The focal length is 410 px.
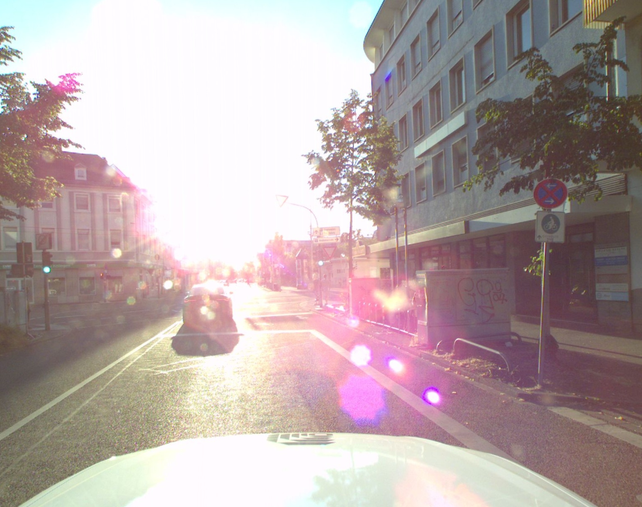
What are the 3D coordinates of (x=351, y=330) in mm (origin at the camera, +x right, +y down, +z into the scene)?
(860, 2315, 12276)

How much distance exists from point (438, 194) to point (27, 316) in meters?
16.4

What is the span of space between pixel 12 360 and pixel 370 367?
7924 mm

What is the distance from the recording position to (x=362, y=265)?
57784 mm

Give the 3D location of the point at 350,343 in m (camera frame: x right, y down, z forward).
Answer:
(0.66, 2.15, 9.72)

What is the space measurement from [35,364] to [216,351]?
374 cm

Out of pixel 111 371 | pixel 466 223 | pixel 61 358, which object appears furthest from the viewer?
pixel 466 223

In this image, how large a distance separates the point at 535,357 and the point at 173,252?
63.0 metres

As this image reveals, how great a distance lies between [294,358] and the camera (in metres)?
7.82

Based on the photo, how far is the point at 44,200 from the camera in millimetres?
9728

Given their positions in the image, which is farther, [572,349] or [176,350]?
[176,350]

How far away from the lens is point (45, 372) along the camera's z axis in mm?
6967

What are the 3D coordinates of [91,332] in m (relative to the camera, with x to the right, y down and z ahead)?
(-8.10, 2.73, 13.59)

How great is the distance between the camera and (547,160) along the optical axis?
630 cm

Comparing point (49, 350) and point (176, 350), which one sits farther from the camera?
point (49, 350)

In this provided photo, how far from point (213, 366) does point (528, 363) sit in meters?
5.19

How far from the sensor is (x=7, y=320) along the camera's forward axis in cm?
1148

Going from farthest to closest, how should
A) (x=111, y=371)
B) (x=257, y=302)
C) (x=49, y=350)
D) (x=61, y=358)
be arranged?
(x=257, y=302)
(x=49, y=350)
(x=61, y=358)
(x=111, y=371)

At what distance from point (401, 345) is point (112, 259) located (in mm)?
37497

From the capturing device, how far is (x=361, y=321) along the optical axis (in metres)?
14.0

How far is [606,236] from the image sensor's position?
10.5 m

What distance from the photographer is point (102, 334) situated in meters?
12.8

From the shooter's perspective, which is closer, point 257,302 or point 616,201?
point 616,201
